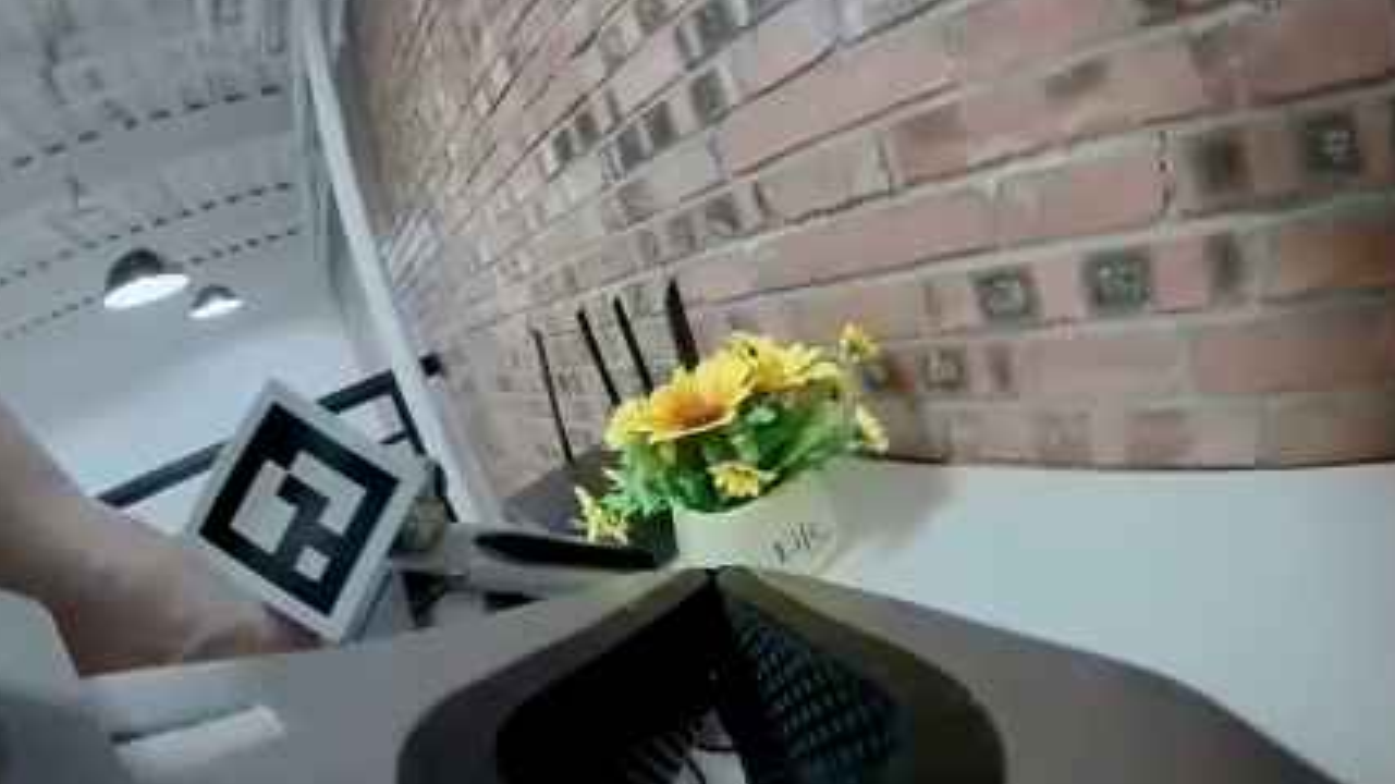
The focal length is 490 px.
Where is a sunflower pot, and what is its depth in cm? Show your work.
Location: (788, 527)
Edge pixels: (680, 559), (835, 516)
Apparent span = sqrt((835 - 680)^2 + (559 - 516)^2) = 161 px
Actual span: about 11.7 cm
Depth = focal length * actual span / apparent span = 490 * 11.7 / 161 = 35.6 cm
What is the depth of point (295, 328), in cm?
408.3
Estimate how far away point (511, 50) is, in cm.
69.0
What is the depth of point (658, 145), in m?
0.539
